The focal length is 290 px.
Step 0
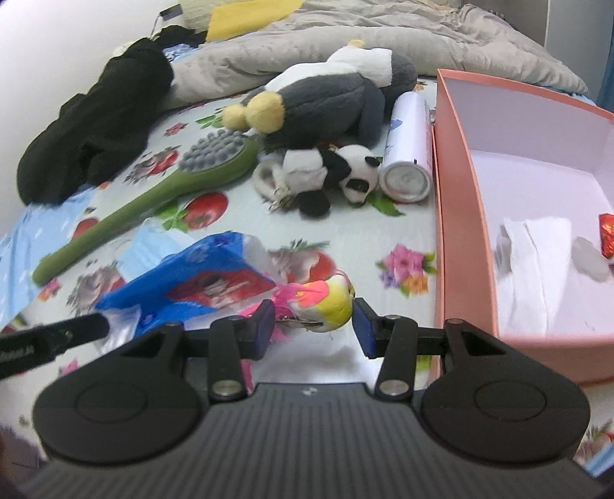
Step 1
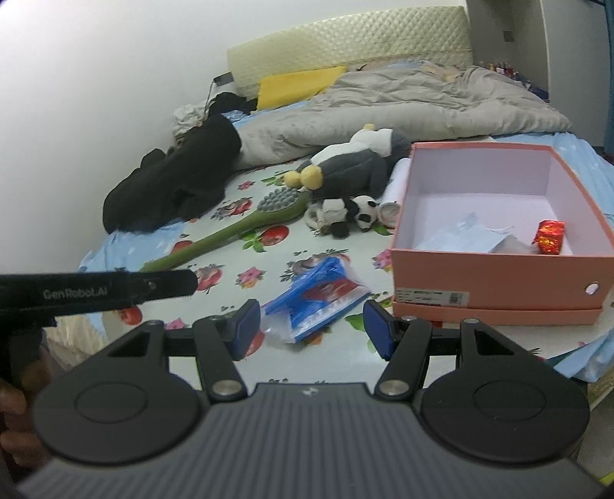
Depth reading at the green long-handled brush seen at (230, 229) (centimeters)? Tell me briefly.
Approximately 62.5 cm.
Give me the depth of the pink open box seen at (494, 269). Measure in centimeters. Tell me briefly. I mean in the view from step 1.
25.7 cm, roughly.
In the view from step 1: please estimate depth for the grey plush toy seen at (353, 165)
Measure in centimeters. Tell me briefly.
56.5 cm, roughly.
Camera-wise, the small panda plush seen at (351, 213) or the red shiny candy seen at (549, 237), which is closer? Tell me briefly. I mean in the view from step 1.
Looks like the red shiny candy.
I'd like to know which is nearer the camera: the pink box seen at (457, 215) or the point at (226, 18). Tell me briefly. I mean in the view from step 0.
Closer: the pink box seen at (457, 215)
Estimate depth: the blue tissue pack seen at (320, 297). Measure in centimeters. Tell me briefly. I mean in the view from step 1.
Approximately 39.2 cm.
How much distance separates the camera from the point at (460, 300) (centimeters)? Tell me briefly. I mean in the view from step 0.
I'd estimate 15.0 cm.
